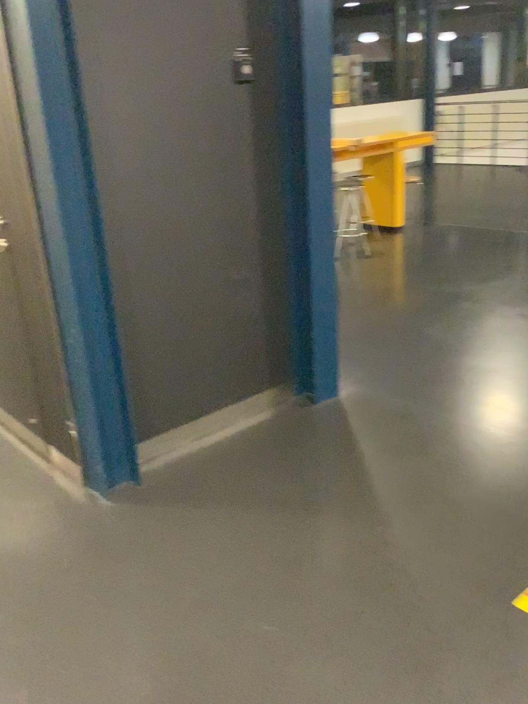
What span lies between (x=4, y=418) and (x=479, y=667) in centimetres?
248

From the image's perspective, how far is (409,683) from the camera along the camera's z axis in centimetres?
174

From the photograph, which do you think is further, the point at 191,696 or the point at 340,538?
the point at 340,538

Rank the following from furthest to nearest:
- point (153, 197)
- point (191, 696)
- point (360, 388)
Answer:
point (360, 388)
point (153, 197)
point (191, 696)

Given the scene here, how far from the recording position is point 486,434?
9.51 feet

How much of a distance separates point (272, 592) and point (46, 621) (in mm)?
670

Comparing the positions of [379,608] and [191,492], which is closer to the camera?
[379,608]

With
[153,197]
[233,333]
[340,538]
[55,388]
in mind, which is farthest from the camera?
[233,333]

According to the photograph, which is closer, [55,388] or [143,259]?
[143,259]

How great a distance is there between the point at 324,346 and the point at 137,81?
1402 millimetres

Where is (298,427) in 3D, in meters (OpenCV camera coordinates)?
(0.15, 0.34, 3.06)

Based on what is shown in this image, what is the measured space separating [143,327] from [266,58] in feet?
3.90

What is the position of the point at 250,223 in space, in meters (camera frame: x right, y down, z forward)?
(-0.06, -0.54, 2.89)

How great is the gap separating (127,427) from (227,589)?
0.78 meters

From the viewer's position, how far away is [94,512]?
2.55m

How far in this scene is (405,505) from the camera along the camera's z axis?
246cm

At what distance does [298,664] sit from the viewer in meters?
1.82

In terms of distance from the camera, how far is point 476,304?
14.8 ft

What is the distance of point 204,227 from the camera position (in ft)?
9.01

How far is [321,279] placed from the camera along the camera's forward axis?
10.0ft

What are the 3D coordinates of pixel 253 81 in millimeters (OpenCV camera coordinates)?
(-42, -1077, 2730)

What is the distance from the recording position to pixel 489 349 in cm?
376

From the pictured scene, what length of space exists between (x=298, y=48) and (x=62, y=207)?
47.9 inches
